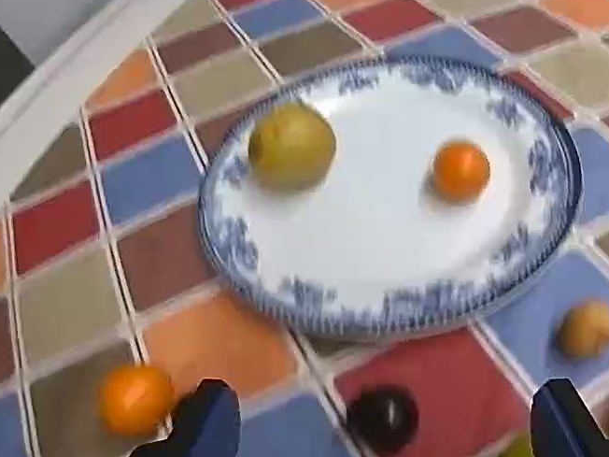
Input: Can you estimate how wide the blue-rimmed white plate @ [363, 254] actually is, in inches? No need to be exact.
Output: 8in
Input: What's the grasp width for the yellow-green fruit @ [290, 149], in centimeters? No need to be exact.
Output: 5cm
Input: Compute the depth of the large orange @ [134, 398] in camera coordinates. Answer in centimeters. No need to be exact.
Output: 23cm
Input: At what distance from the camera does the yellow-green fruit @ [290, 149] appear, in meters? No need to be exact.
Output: 0.31m
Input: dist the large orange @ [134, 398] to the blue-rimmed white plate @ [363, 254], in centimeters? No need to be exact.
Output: 14cm
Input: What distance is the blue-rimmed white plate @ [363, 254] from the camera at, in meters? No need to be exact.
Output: 0.30m
